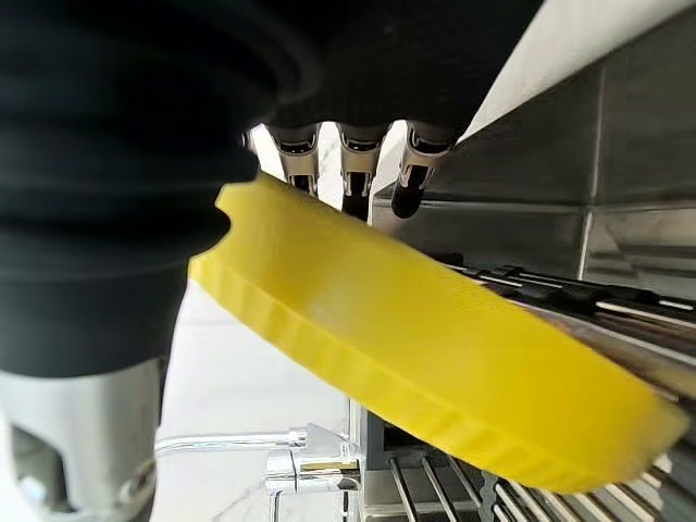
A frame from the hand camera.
[request] is the camera less than 5 cm away from point (474, 60)
Write 1 for yes and 0 for no.
[reply] 0
[request] How far off is point (208, 240) from whoever took this picture?
[reply] 6.2 cm
[request] Depth to point (141, 409), please.
[reply] 6.3 cm
[request] How much distance separates the camera from point (334, 291)?
[reply] 9.5 cm
[request] How far from the camera would you say point (348, 353) is?
[reply] 9.4 cm
[request] Depth of point (33, 340) from the viewer?
[reply] 5.0 cm
[request] distance from camera to point (639, 104)?
[reply] 12.9 cm
